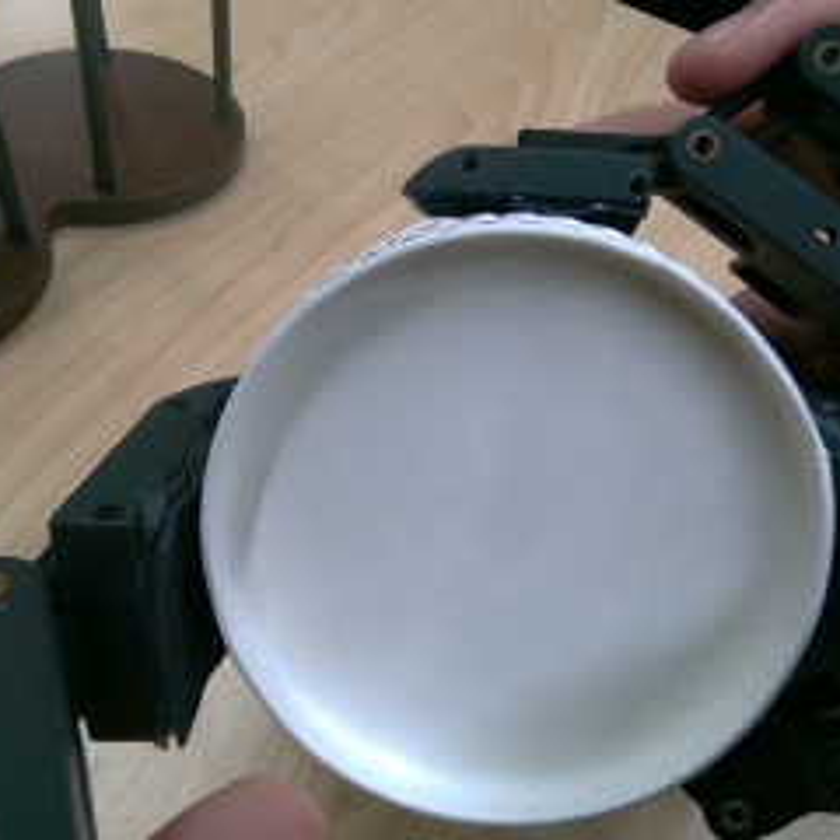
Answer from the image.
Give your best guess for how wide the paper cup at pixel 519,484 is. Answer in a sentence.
It measures about 6.2 centimeters.
